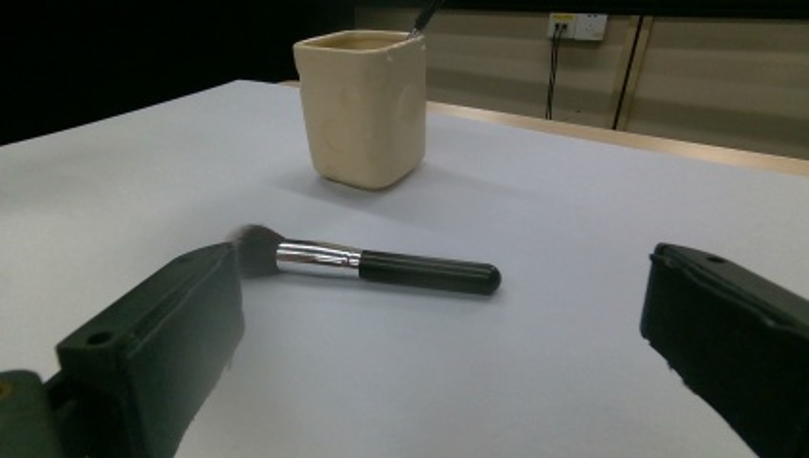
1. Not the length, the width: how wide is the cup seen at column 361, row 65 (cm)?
9.5 centimetres
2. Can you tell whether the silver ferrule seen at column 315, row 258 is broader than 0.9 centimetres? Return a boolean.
true
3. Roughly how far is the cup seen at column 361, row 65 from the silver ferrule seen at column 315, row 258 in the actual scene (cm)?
13.5 centimetres
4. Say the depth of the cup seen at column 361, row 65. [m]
0.281 metres
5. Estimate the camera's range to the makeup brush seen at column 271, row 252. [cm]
25.0 centimetres
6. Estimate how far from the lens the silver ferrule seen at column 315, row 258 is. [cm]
24.5 centimetres
